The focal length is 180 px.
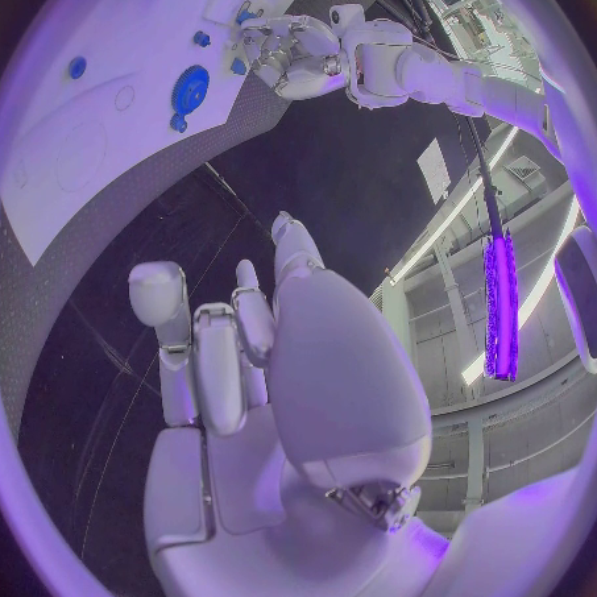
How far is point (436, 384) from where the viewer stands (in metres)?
2.11

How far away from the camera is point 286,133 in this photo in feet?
2.60

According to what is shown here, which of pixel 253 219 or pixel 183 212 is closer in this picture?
pixel 183 212

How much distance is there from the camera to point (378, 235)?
104.9 cm

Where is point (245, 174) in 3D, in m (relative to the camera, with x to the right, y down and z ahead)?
(-0.297, -0.558, 0.879)

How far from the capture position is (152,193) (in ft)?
0.76

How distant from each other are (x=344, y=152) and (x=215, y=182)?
2.351 feet

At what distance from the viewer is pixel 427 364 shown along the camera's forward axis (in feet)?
7.58

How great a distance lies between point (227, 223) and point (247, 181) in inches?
9.37

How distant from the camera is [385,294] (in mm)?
2188

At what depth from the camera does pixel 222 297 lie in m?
0.79

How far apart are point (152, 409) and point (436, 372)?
322.2 centimetres

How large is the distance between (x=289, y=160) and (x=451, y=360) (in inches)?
116.63

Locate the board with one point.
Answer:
(81,152)

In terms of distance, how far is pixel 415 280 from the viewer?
2.51m

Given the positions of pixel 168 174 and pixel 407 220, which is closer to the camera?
pixel 168 174

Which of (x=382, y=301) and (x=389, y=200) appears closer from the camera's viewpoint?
(x=389, y=200)

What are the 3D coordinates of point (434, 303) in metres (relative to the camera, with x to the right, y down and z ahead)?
(2.203, 0.078, 2.387)
